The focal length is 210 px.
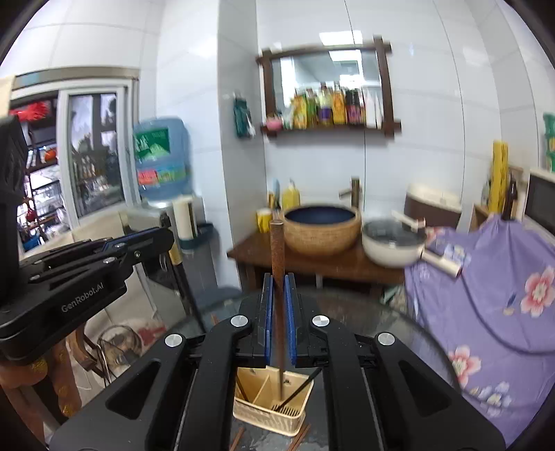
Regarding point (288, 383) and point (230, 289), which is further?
point (230, 289)

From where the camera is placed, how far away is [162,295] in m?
1.02

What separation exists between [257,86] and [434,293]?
137.0 centimetres

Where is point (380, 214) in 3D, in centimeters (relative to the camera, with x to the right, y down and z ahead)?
(57.3, -5.4, 109.3)

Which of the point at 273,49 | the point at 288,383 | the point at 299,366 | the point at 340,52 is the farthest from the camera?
the point at 273,49

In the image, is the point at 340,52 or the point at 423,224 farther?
the point at 340,52

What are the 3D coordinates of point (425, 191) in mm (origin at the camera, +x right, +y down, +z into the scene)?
(665, -145, 781)

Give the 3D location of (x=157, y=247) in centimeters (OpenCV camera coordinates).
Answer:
(-8.2, 1.7, 13.0)

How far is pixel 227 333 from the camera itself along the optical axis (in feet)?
0.23

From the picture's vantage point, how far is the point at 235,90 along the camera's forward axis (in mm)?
913

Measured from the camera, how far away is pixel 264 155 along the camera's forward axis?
4.132ft

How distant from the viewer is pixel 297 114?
1.02m

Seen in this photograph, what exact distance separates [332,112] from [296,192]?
0.49 metres

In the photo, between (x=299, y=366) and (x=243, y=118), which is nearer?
(x=299, y=366)

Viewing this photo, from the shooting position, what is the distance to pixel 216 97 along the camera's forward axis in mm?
820

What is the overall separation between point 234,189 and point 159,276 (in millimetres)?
635

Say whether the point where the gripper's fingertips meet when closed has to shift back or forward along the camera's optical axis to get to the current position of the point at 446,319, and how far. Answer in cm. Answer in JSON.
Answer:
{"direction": "forward", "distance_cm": 38.5}

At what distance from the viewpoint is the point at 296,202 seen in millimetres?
1232

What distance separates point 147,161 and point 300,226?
0.73 meters

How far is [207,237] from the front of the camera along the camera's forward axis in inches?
38.09

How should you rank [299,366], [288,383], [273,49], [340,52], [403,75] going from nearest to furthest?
[299,366]
[288,383]
[403,75]
[340,52]
[273,49]

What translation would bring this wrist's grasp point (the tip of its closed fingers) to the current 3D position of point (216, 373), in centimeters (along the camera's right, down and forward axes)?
(-1.9, 0.7, -7.9)

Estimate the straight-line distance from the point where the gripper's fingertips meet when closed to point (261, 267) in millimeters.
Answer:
914

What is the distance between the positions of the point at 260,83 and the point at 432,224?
121.6cm

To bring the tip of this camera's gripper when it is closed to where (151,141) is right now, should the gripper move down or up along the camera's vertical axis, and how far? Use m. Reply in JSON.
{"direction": "up", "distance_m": 0.394}

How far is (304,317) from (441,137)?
1.22 m

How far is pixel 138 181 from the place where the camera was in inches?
33.40
